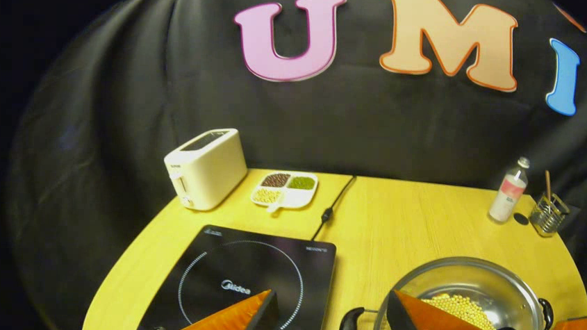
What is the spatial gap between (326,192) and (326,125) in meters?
0.192

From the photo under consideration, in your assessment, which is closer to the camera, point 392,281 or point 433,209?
point 392,281

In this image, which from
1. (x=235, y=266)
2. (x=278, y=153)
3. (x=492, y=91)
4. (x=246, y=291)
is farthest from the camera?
(x=278, y=153)

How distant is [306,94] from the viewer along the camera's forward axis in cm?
52.5

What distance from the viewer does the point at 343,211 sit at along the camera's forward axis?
1.522 ft

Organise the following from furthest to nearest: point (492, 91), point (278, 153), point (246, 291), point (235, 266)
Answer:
point (278, 153)
point (492, 91)
point (235, 266)
point (246, 291)

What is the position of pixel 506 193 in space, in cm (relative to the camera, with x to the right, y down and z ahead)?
(45.3, 4.4, 31.2)

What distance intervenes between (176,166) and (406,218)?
0.522m

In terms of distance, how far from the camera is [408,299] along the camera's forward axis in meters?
0.103

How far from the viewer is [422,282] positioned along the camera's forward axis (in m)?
0.214

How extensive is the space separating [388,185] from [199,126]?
24.22 inches

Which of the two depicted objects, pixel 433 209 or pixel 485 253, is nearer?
pixel 485 253

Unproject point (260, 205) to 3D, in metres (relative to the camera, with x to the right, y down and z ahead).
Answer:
(-0.080, 0.108, 0.519)

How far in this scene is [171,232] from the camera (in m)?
0.465

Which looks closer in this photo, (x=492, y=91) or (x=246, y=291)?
(x=246, y=291)

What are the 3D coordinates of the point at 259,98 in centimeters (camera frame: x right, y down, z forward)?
(-9.6, -20.5, 57.2)

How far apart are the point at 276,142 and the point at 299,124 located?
0.309 ft

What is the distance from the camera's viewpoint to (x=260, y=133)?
0.624 metres

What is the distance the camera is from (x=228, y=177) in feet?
1.831

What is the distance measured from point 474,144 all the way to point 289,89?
48.7cm

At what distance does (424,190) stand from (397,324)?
495mm

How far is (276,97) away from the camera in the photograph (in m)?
0.555

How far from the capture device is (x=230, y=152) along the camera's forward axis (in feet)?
1.844
